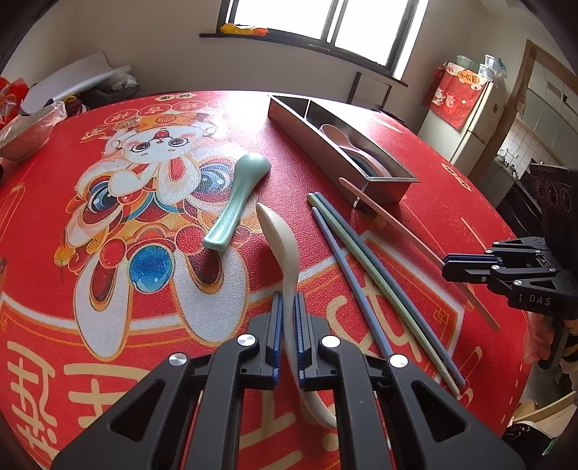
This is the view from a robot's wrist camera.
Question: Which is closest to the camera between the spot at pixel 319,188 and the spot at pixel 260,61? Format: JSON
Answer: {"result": "spot at pixel 319,188"}

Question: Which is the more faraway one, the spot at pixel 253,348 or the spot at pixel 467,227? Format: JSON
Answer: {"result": "spot at pixel 467,227"}

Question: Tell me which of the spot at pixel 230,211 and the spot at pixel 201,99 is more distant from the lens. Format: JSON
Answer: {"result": "spot at pixel 201,99"}

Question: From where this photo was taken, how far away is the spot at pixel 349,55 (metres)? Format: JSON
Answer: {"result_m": 1.110}

